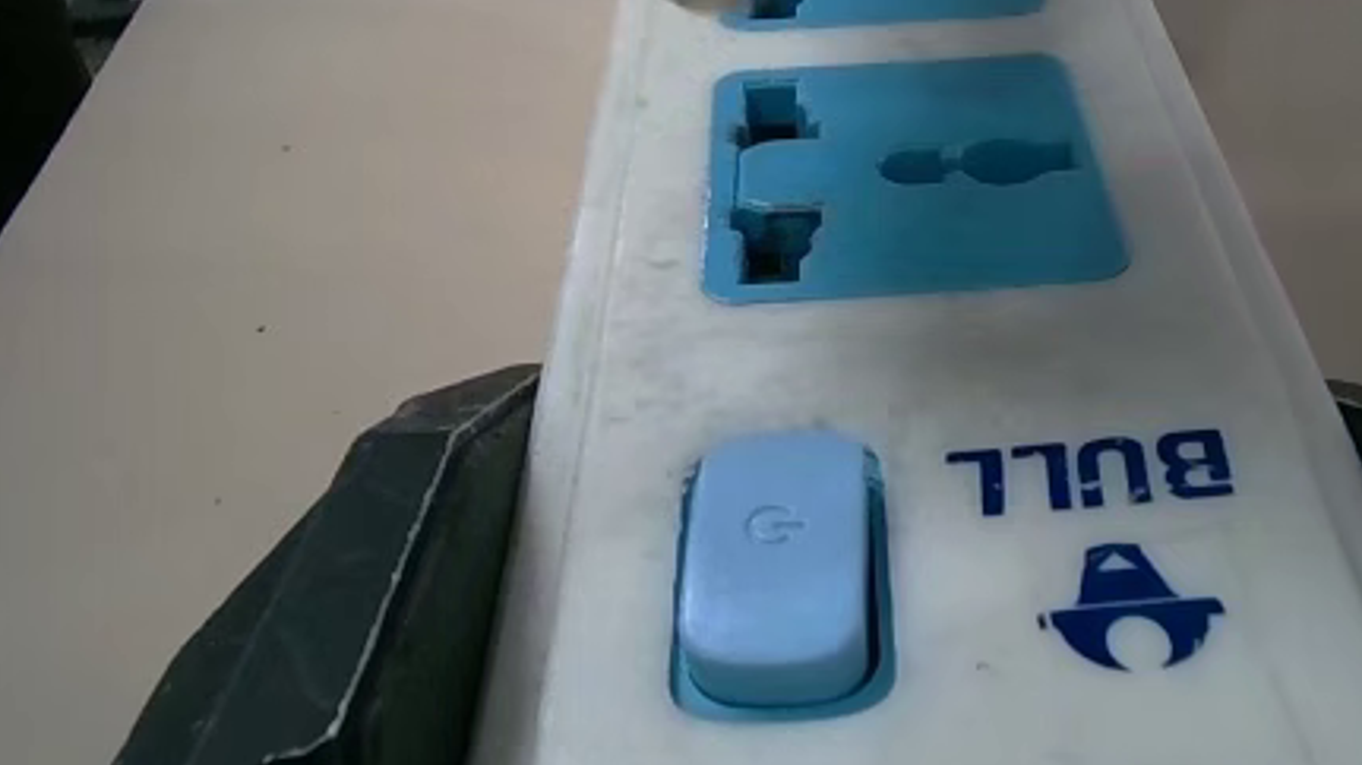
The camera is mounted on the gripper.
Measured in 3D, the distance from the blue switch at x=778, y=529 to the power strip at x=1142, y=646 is 2.1cm.
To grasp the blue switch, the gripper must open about 1.1cm.
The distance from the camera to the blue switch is 7.2cm.
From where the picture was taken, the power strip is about 6.7cm away.
